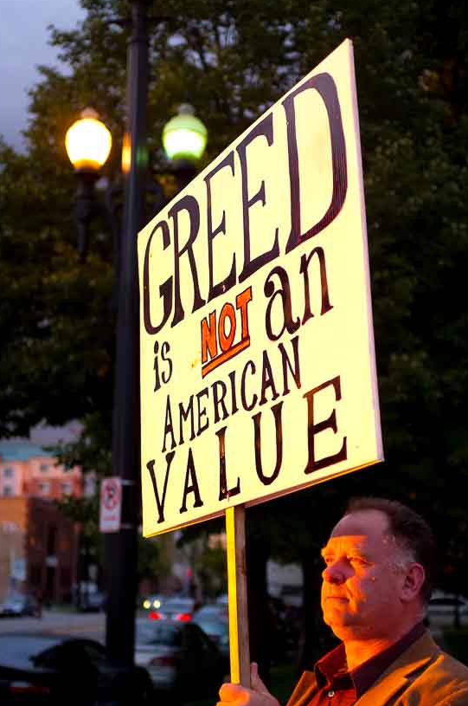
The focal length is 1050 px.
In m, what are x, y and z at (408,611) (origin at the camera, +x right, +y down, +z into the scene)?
(0.42, 0.62, 2.48)

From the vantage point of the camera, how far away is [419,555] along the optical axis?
101 inches

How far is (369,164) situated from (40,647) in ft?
28.5

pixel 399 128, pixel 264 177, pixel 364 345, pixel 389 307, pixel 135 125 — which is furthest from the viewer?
pixel 399 128

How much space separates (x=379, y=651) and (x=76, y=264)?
14.8 m

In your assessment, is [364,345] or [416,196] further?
[416,196]

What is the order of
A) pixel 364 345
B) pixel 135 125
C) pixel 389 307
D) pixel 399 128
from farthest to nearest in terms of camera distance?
pixel 399 128 → pixel 389 307 → pixel 135 125 → pixel 364 345

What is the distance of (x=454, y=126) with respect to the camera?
20.1 metres

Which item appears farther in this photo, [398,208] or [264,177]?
[398,208]

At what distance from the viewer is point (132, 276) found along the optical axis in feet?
33.9

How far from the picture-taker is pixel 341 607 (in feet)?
8.05

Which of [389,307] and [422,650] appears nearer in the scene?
[422,650]

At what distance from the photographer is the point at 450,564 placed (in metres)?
31.7

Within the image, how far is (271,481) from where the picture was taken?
8.40 ft

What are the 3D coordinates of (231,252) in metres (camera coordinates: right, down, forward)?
(-0.01, -0.28, 2.92)

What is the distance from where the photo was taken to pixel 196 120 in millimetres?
10940

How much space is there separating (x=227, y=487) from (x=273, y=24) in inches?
705

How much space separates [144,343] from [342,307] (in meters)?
1.16

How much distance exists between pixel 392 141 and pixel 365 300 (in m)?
15.2

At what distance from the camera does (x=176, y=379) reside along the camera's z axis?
10.3 ft

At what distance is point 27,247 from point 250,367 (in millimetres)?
15652

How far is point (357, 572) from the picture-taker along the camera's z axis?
8.16ft

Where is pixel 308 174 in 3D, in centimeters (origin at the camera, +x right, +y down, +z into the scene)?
(18, -44, 260)
